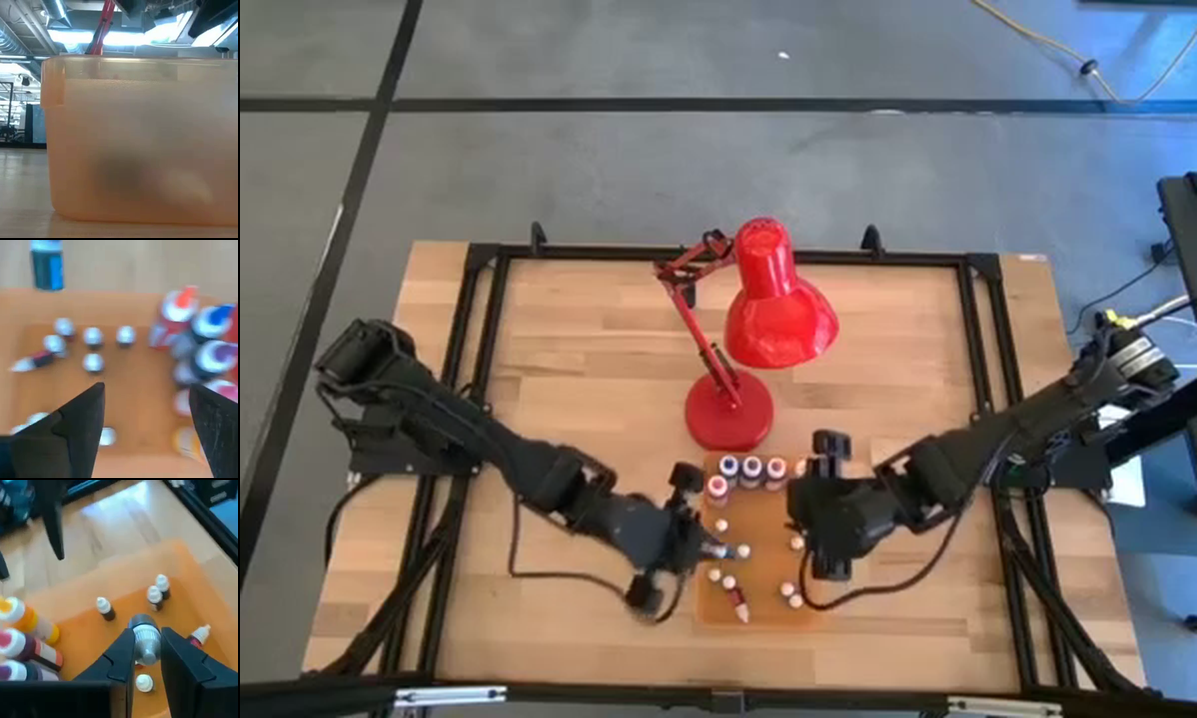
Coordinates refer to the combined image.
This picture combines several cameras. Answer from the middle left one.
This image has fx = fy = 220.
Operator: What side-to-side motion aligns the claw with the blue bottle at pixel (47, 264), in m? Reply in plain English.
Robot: The side-to-side move that centers the gripper on the blue bottle at pixel (47, 264) is 0.057 m left.
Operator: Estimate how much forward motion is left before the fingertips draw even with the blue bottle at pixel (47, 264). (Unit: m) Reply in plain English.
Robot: Ignoring sideways offset, the blue bottle at pixel (47, 264) is ahead of the fingertips along the tool axis by 0.043 m.
